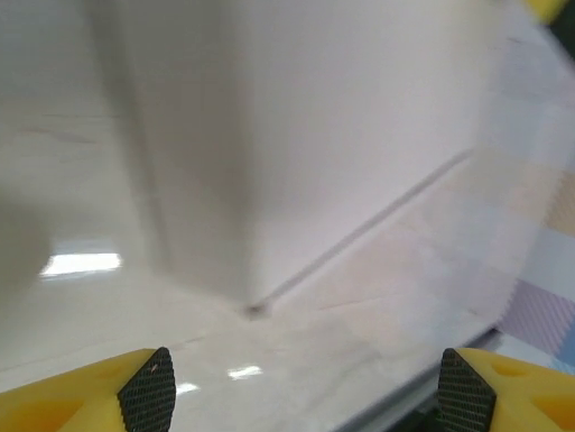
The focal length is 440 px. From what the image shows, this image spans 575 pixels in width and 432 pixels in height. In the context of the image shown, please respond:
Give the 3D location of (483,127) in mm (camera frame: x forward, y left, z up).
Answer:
(278, -127, 57)

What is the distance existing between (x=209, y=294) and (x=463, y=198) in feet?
0.708

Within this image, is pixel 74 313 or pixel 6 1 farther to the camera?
pixel 74 313

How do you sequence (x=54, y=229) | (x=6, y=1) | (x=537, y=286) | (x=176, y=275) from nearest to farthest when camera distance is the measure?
(x=6, y=1) → (x=54, y=229) → (x=176, y=275) → (x=537, y=286)

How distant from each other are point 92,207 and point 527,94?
329 millimetres

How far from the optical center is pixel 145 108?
104 millimetres

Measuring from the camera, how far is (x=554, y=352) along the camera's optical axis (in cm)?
63.5

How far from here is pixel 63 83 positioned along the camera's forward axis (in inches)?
3.52

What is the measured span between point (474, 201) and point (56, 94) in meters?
0.297

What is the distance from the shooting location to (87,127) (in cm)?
9.6

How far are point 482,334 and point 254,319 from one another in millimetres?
470

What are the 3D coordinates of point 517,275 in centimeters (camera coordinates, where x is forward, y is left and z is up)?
(58.0, -30.9, -8.0)

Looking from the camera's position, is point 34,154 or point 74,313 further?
point 74,313

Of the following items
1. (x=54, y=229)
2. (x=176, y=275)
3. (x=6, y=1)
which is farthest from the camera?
(x=176, y=275)

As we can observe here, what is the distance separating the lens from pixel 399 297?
10.95 inches

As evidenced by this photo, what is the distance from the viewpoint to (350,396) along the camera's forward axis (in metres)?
0.276

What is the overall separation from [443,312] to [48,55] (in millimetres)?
352

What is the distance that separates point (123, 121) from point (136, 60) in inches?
0.56

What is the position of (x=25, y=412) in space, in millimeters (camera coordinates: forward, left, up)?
(71, 41, -31)

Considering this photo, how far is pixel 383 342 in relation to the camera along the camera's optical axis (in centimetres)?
28.7

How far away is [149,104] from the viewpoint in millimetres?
105

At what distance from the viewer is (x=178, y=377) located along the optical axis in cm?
14.9

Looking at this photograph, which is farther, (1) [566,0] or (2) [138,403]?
(1) [566,0]
